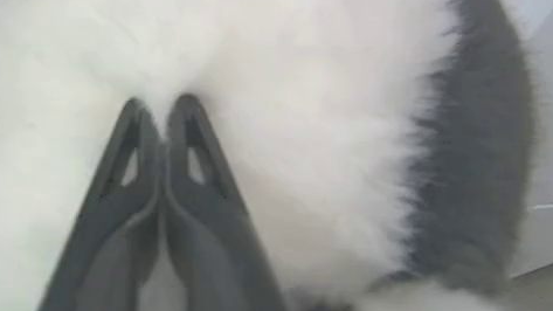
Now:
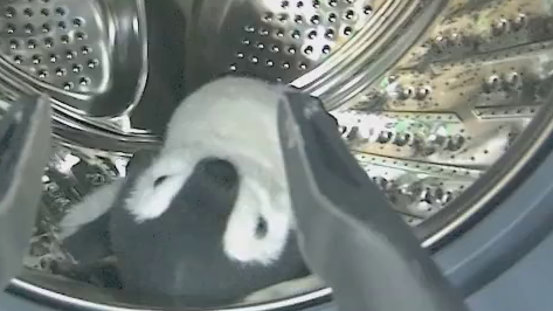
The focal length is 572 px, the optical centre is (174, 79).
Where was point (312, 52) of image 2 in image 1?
out of view
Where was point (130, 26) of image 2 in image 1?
out of view
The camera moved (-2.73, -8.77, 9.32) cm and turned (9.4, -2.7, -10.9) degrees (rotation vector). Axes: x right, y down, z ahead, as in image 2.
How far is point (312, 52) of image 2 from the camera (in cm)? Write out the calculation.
In image 1: out of view, so can't triangulate
Depth ≈ 55.8 cm
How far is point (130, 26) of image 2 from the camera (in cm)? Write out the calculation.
In image 1: out of view, so can't triangulate
Depth ≈ 54.3 cm
